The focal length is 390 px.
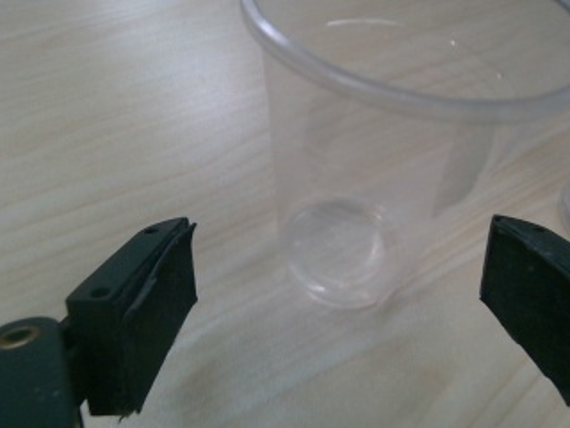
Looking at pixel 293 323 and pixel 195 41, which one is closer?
pixel 293 323

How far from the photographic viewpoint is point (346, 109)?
0.186m

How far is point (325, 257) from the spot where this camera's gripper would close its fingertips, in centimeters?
3.7

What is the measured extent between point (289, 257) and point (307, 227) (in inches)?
0.63

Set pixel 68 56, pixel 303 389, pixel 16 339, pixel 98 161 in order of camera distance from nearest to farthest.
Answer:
pixel 16 339
pixel 303 389
pixel 98 161
pixel 68 56

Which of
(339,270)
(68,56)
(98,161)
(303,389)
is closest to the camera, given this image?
(303,389)

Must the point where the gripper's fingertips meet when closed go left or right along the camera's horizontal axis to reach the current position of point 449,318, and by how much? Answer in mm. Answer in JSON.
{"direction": "right", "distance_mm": 45}

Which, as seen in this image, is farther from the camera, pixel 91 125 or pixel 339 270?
pixel 91 125

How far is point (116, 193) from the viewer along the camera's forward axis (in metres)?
0.161

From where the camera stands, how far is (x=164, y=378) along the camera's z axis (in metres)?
0.120

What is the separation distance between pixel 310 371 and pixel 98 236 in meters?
0.092

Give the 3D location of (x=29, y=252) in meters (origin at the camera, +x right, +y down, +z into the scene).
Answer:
(-0.092, 0.014, 0.142)

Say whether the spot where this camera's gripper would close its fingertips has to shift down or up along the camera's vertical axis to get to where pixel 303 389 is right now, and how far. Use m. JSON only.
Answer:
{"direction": "down", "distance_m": 0.047}

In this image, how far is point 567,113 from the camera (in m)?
0.213

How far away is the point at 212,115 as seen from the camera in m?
0.193

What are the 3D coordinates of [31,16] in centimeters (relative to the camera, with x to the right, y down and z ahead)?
(-15.1, -11.7, 23.6)

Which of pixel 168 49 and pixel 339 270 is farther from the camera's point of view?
pixel 168 49

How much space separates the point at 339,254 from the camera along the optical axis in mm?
150

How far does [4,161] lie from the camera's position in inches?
6.57

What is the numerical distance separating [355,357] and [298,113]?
0.384 feet

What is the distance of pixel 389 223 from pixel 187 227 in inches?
3.70

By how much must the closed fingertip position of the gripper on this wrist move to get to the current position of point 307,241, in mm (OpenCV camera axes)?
(-6, 3, 39)

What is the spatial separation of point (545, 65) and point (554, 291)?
0.789 feet

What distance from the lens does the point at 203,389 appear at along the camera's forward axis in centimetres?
11.8

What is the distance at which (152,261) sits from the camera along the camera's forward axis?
0.078 meters

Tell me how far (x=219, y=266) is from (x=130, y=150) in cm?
7.3

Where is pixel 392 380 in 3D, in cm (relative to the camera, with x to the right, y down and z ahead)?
(3.5, 5.4, 12.3)
